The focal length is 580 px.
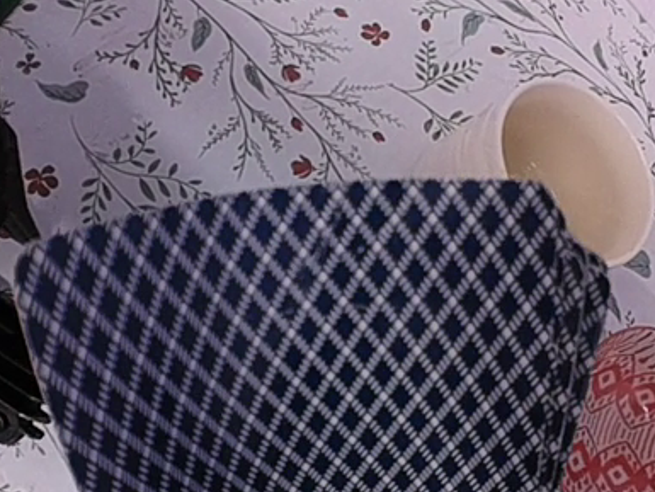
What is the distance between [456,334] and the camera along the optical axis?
0.06 meters

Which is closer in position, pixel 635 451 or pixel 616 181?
pixel 616 181

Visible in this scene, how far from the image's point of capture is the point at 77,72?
0.27 m

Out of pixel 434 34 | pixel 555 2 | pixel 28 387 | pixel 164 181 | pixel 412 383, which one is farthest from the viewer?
pixel 555 2

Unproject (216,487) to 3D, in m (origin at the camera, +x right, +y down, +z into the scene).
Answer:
(-0.012, 0.025, 0.057)

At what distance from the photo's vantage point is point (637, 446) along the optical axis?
0.28m

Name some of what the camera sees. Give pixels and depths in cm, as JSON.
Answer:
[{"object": "red-patterned dish", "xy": [640, 443], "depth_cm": 28.3}, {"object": "cream mug", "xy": [569, 154], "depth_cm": 26.9}]

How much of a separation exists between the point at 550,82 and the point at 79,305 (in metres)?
0.24

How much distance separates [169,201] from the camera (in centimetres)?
26.8

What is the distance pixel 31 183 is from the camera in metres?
0.25

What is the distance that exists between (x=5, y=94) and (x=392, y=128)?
205mm

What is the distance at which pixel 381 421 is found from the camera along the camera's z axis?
5.9 cm

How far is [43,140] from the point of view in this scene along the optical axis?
10.22 inches

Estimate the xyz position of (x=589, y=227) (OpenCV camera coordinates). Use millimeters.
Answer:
(127, -11, 262)

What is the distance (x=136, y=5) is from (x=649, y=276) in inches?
13.77

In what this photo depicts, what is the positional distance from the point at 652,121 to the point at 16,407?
0.42 meters

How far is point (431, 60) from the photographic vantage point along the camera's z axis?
331 millimetres

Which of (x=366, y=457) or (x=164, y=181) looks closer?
(x=366, y=457)
